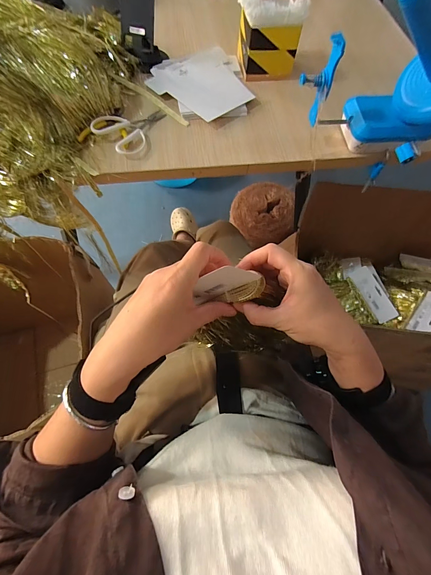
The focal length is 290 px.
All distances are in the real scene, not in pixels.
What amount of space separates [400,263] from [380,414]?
0.775 metres

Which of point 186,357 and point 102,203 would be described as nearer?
point 186,357

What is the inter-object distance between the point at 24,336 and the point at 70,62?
0.959 meters

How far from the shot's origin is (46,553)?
18.5 centimetres

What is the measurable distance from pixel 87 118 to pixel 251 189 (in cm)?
86.5

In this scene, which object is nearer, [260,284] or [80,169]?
[260,284]

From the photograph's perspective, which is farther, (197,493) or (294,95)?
(294,95)

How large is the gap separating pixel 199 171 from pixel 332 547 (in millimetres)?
517

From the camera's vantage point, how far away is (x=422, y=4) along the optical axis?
1.213ft

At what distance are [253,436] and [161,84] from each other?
658 mm

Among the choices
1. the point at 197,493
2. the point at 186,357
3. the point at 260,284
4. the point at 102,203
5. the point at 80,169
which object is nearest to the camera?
the point at 197,493

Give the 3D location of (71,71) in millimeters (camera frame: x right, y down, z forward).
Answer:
(-245, -366, 489)

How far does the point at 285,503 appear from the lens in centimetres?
21.1

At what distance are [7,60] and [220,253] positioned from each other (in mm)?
489

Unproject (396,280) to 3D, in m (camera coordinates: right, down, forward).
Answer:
(0.576, -0.021, 0.917)

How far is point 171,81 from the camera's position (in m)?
0.597

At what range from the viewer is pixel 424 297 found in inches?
31.84

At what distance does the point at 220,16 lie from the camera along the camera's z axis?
72.4 centimetres

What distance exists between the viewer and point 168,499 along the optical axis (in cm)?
21.5

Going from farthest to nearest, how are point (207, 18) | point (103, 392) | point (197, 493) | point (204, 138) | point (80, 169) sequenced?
point (207, 18), point (204, 138), point (80, 169), point (103, 392), point (197, 493)

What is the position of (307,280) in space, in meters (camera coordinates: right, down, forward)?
(0.090, -0.007, 0.281)

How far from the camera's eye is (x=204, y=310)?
297 millimetres

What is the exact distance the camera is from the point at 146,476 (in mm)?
263
